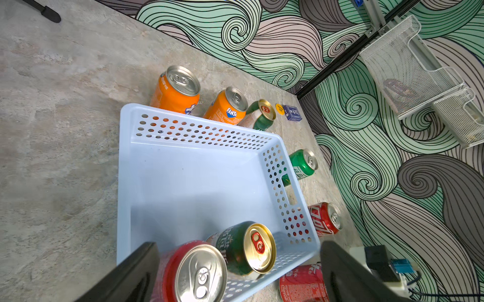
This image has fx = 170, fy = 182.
how far is the basket seen at (202,170) in front of gripper along the direction its pointing
A: 22.9cm
B: 10.9cm
C: 48.2cm
A

What's the straight-line gap from fingertip to the green can seen at (259,117)?
A: 46.0cm
B: 20.1cm
C: 30.4cm
C

Determine whether the orange can seen at (177,92) is within 34cm of the end-effector fingertips.
A: Yes
B: No
A

can u tell if the basket seen at (202,170) is left or right of gripper
A: left
B: right
A

